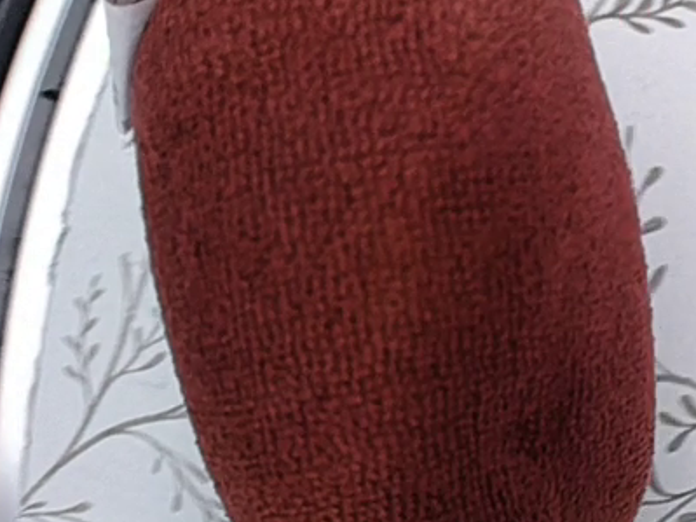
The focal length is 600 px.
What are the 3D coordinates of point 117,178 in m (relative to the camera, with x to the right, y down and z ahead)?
(-0.045, -0.016, 0.109)

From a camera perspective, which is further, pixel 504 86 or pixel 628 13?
pixel 628 13

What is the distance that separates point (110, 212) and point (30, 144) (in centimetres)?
4.3

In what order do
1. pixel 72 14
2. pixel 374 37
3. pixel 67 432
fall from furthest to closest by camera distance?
pixel 72 14
pixel 67 432
pixel 374 37

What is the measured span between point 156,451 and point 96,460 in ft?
0.044

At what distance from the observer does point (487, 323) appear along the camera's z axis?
56 mm

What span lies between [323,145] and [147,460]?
0.081 m

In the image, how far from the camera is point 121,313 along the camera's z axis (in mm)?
109

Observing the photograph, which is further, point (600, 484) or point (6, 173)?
point (6, 173)

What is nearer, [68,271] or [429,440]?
[429,440]

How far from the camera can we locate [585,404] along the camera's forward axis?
0.062 m

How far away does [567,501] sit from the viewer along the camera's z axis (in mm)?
60

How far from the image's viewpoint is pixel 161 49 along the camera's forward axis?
0.198 feet

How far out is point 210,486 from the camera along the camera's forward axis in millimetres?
107

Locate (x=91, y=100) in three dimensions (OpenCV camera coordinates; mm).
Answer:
(-53, -33, 112)

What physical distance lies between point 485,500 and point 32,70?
13.7 cm

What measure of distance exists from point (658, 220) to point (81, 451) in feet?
0.412

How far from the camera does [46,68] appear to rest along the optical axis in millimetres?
130

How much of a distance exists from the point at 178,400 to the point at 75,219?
41mm

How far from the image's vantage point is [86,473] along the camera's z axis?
4.24 inches

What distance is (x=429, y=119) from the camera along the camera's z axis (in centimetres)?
5.4

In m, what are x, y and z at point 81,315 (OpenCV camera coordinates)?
(-0.053, 0.010, 0.109)

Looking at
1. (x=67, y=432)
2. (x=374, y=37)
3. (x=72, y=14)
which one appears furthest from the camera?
(x=72, y=14)
